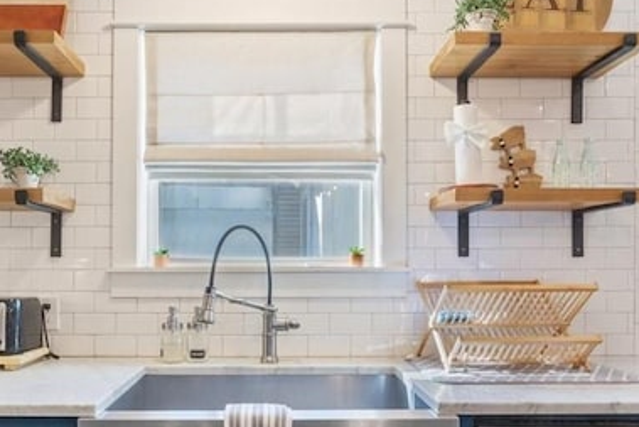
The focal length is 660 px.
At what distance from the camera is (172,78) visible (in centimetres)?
235

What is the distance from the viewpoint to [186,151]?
7.62ft

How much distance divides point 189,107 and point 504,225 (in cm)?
119

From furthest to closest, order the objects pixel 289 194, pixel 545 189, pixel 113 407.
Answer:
pixel 289 194 → pixel 545 189 → pixel 113 407

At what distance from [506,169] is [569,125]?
16.9 inches

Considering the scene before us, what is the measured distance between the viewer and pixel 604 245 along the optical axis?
95.1 inches

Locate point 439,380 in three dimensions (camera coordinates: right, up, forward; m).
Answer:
(0.33, -0.47, 1.86)

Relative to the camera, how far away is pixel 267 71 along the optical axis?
2.38 m

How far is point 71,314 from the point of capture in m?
2.24

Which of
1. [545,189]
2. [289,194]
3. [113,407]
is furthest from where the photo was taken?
[289,194]

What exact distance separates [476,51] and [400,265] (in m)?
0.74

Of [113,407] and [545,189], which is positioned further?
[545,189]

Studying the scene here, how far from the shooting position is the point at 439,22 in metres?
2.41

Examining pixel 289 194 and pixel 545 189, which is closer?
pixel 545 189

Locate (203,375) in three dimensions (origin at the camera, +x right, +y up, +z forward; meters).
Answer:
(-0.38, -0.53, 2.09)

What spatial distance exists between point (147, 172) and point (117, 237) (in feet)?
0.85

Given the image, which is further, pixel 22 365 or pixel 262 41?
pixel 262 41

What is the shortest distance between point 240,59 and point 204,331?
969 millimetres

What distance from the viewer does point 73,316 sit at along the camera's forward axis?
2.25m

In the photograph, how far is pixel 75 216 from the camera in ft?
7.45

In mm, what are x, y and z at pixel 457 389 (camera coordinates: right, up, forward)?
(361, -462, 1746)

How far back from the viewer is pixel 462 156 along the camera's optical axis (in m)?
2.18

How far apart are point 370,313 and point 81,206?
3.55 feet
